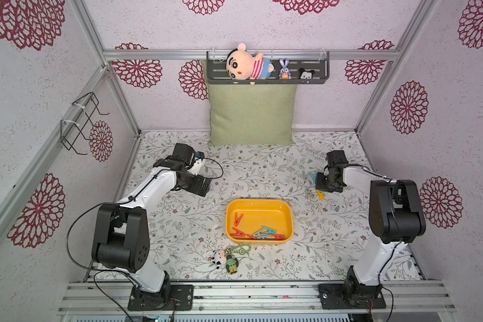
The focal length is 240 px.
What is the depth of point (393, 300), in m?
0.69
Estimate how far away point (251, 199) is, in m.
0.99
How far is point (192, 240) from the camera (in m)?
0.88
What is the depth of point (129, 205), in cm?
48.6
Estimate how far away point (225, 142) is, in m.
1.14
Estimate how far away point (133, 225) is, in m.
0.46
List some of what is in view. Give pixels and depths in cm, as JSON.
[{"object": "yellow plastic storage box", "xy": [277, 214], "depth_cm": 93.5}, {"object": "red clothespin in box", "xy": [237, 219], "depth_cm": 91.9}, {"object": "black white mouse figure", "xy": [304, 74], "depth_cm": 93.6}, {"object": "small blue bunny figure", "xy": [285, 74], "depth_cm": 91.5}, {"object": "green toy keychain with chain", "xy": [232, 262], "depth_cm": 81.2}, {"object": "green square pillow", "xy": [240, 114], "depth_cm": 103.4}]
